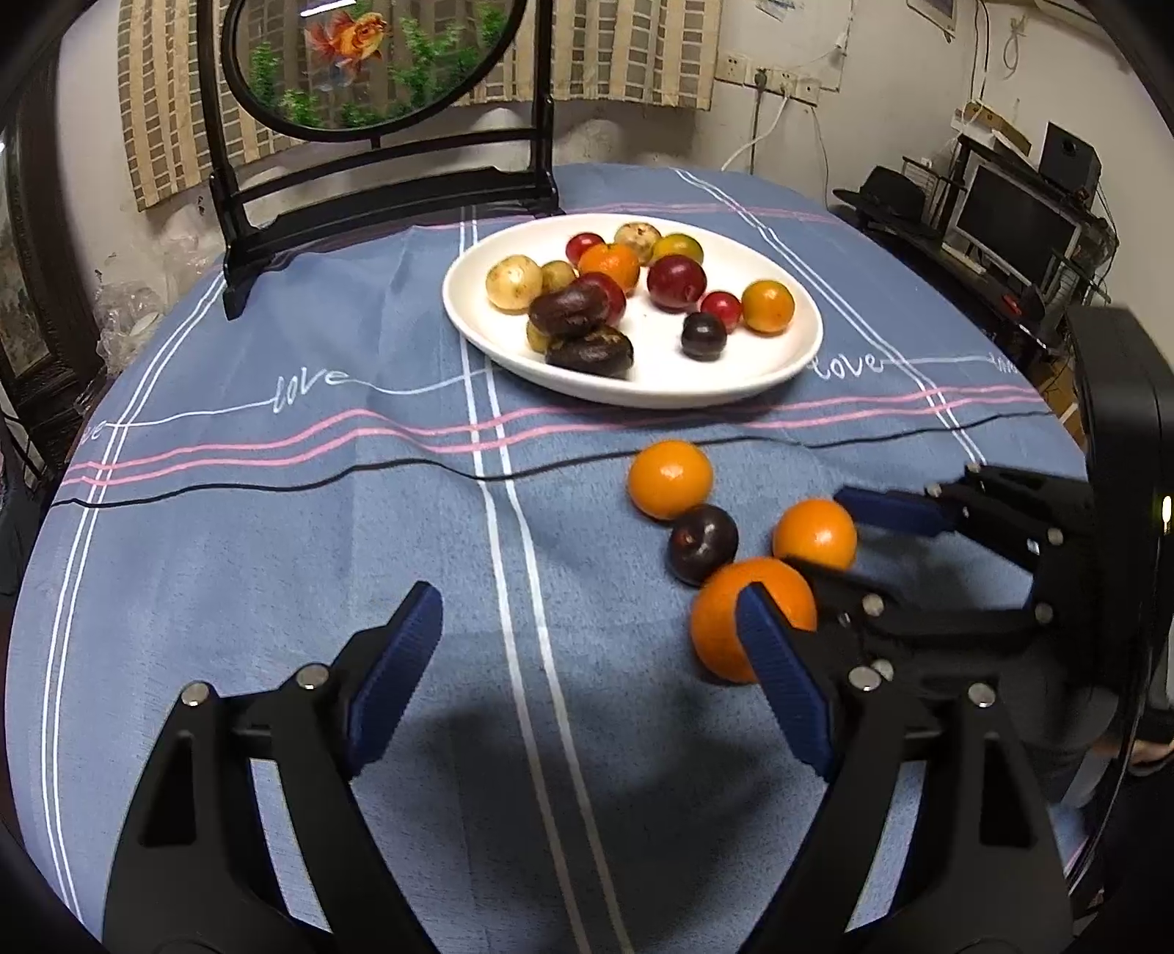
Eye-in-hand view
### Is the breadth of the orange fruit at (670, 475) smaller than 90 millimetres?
yes

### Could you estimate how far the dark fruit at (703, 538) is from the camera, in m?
About 0.167 metres from the camera.

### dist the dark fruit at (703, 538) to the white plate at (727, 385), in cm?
Close to 7.8 centimetres.

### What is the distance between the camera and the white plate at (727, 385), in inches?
Roughly 8.0 inches from the viewpoint.

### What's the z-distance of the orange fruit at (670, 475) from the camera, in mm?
Around 181 millimetres.

